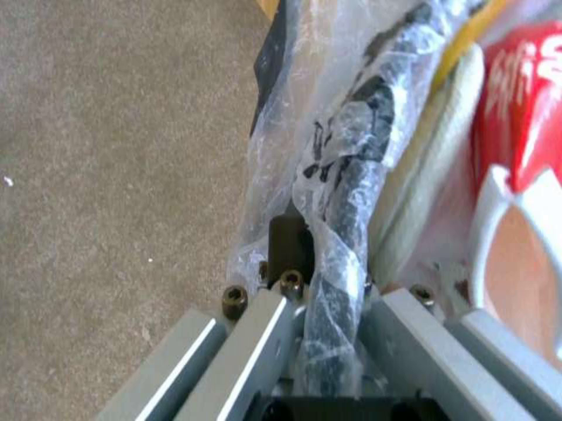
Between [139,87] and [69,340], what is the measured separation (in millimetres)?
284

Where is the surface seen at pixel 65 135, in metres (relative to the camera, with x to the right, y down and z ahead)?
(-0.307, -0.084, 0.409)

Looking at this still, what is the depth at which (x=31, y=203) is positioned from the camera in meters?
0.38

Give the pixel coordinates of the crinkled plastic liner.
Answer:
(345, 176)

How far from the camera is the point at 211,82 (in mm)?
463

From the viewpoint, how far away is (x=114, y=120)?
0.42 meters

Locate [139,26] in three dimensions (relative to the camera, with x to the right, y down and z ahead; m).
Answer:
(-0.233, -0.235, 0.474)

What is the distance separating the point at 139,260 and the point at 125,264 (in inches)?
0.66

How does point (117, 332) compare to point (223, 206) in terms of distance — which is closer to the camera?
point (117, 332)

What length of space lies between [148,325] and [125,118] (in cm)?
23.3

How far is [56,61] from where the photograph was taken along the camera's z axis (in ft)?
1.44

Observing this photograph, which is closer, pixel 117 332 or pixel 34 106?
pixel 117 332

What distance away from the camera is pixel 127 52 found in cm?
45.8

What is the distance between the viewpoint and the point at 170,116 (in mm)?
438

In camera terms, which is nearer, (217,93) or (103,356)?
(103,356)

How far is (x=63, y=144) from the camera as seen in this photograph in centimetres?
40.5

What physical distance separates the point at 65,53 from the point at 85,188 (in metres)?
0.18

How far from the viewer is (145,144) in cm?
42.0
